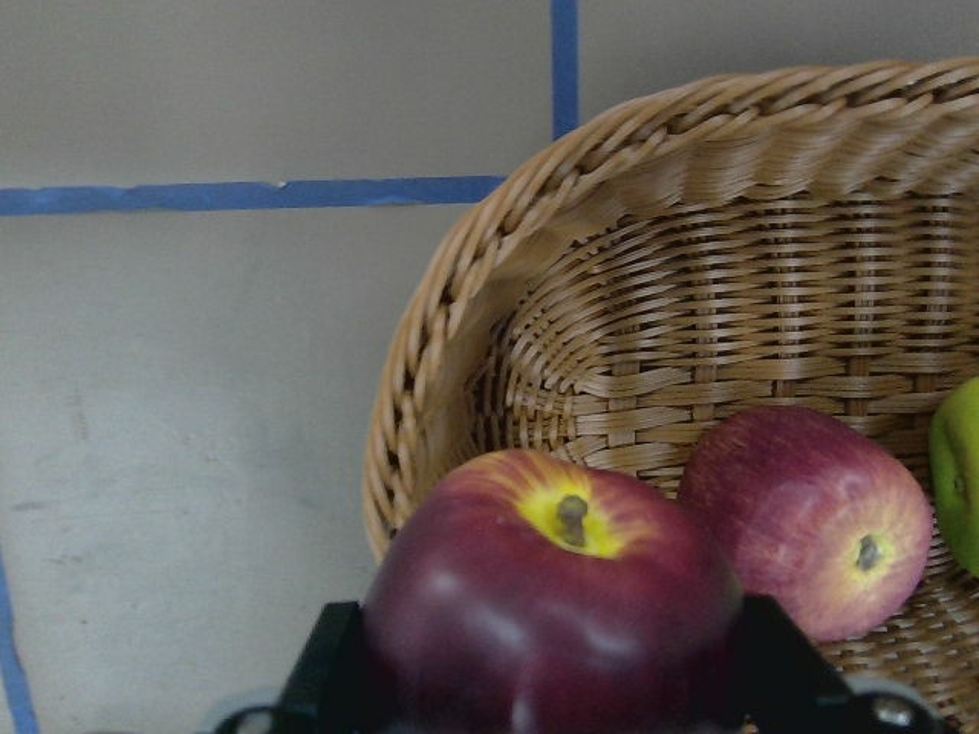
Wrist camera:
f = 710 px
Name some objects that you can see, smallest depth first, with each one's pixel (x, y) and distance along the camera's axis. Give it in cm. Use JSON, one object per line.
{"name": "blue tape", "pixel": [566, 23], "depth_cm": 26.0}
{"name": "blue tape", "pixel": [221, 196], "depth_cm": 26.3}
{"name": "wicker basket", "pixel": [681, 260], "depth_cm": 27.7}
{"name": "blue tape", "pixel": [19, 699], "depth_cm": 30.2}

